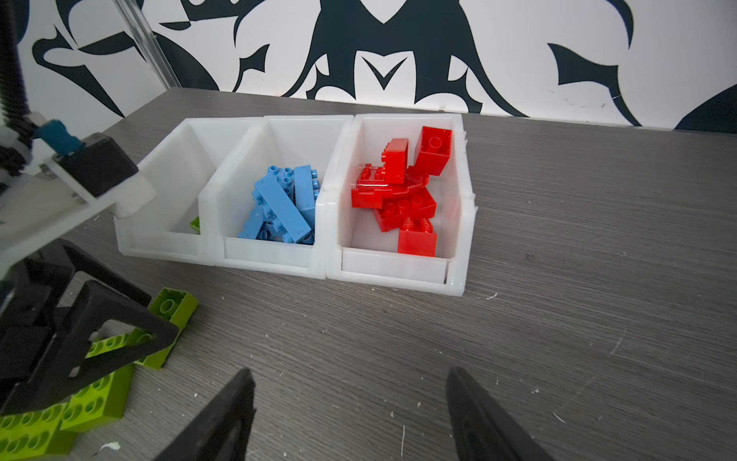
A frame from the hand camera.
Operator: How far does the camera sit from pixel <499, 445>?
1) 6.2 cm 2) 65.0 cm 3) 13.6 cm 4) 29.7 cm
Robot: 1)
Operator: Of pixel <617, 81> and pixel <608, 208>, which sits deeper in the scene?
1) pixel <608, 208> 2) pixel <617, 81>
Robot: 2)
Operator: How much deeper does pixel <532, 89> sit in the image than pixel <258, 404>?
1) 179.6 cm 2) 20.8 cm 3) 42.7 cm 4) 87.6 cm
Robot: 2)
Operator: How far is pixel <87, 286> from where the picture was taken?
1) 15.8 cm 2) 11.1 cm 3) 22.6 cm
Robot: 1)
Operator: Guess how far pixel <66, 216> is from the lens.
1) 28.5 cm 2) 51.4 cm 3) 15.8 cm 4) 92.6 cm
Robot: 3)
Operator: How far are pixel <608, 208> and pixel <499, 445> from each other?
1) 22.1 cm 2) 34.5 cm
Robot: 2)
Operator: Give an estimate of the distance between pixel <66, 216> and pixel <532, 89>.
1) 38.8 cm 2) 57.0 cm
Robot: 2)
